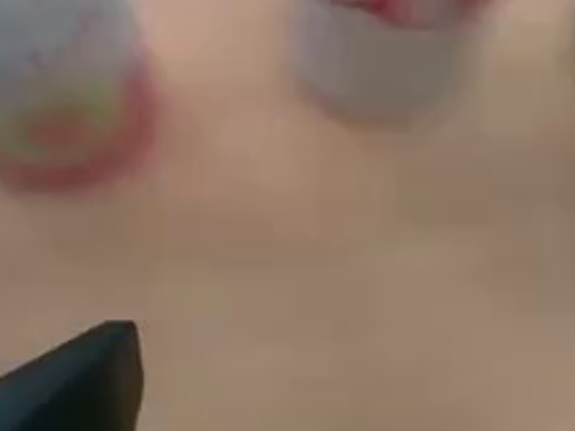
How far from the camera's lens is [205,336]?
0.856ft

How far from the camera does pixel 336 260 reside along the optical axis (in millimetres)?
264

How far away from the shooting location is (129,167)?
27.1 centimetres

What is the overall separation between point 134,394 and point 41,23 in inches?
3.88

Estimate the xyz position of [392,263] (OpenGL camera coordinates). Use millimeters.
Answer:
(34, -15, -262)

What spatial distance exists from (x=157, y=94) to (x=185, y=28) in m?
0.027

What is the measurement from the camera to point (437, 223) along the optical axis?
263 millimetres

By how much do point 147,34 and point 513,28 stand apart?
0.125 m

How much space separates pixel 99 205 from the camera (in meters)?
0.271

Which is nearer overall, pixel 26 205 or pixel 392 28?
pixel 392 28

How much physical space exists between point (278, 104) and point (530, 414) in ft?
0.423

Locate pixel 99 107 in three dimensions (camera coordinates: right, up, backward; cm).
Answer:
(-5.0, 2.9, -22.1)

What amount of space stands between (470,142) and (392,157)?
27mm

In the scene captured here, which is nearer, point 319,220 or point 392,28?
point 392,28

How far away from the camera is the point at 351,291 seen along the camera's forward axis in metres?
0.262

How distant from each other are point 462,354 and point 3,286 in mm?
147

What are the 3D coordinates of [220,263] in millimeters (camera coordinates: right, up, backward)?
(-21, -15, -266)

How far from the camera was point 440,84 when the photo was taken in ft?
0.824

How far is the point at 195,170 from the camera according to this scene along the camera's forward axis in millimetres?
272

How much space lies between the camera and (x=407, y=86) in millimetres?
245
